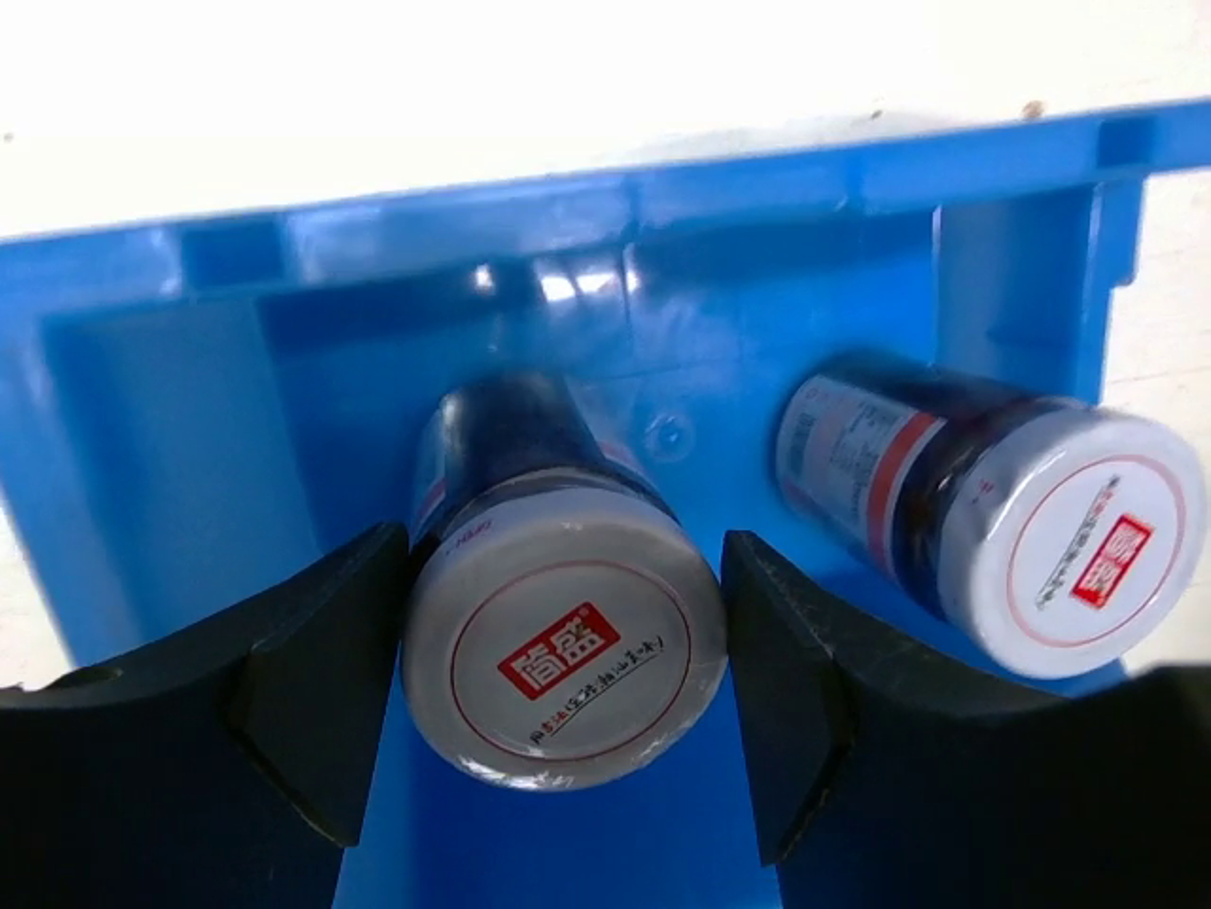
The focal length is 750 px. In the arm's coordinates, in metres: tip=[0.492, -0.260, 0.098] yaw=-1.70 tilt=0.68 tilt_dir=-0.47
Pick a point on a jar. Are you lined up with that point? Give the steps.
Jar: pixel (1041, 519)
Going straight down, the gripper lands at: (564, 545)
Offset right in the picture ~ 0.095 m
Offset up in the picture ~ 0.004 m
Picture right, in the arm's axes = (cos(yaw), sin(yaw)) = (cos(-1.70), sin(-1.70)) = (-0.129, -0.992)
Picture up, in the arm's axes = (-sin(yaw), cos(yaw)) = (0.992, -0.129)
Move = offset right * picture right + offset up * picture up = 0.095 * (-0.129, -0.992) + 0.004 * (0.992, -0.129) = (-0.008, -0.095) m
Target = tip + move = (0.492, -0.260) + (-0.008, -0.095) = (0.484, -0.355) m
Length of the move = sqrt((-0.008)**2 + (-0.095)**2) = 0.095 m
Lined up (within 0.02 m)? 0.095 >= 0.02, so no
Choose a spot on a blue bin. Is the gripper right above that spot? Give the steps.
Blue bin: pixel (220, 383)
Going straight down, the gripper lands at: (564, 545)
Offset right in the picture ~ -0.077 m
Offset up in the picture ~ 0.025 m
Picture right, in the arm's axes = (cos(yaw), sin(yaw)) = (cos(-1.70), sin(-1.70)) = (-0.129, -0.992)
Picture up, in the arm's axes = (-sin(yaw), cos(yaw)) = (0.992, -0.129)
Move = offset right * picture right + offset up * picture up = -0.077 * (-0.129, -0.992) + 0.025 * (0.992, -0.129) = (0.035, 0.073) m
Target = tip + move = (0.492, -0.260) + (0.035, 0.073) = (0.527, -0.187) m
Length of the move = sqrt(0.035**2 + 0.073**2) = 0.081 m
Lined up (within 0.02 m)? 0.081 >= 0.02, so no
